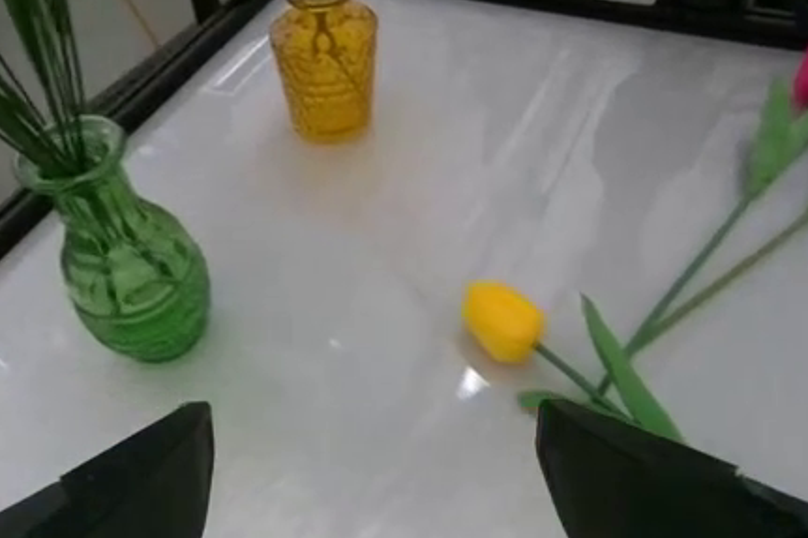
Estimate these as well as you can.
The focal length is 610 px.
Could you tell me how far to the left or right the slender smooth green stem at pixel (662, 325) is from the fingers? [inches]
It comes to 7.1 inches right.
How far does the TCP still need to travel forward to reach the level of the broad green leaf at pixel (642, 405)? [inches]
6.6 inches forward.
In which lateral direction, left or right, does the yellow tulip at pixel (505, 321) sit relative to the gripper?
From what I can see, right.
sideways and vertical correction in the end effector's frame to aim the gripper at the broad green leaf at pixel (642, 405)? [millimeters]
Go 147 millimeters right and 79 millimeters down.
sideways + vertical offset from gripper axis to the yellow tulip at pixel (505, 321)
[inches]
You'd move 3.4 inches right and 1.9 inches down.
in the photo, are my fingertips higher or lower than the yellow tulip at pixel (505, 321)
In the photo, the fingertips appear lower than the yellow tulip at pixel (505, 321).
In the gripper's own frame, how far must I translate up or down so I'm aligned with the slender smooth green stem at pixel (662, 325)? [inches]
Go 2.2 inches down.
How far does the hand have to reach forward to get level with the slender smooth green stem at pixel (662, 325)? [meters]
Around 0.216 meters forward.
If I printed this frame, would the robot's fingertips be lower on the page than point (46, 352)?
Yes.
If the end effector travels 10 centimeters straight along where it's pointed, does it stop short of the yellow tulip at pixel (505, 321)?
yes
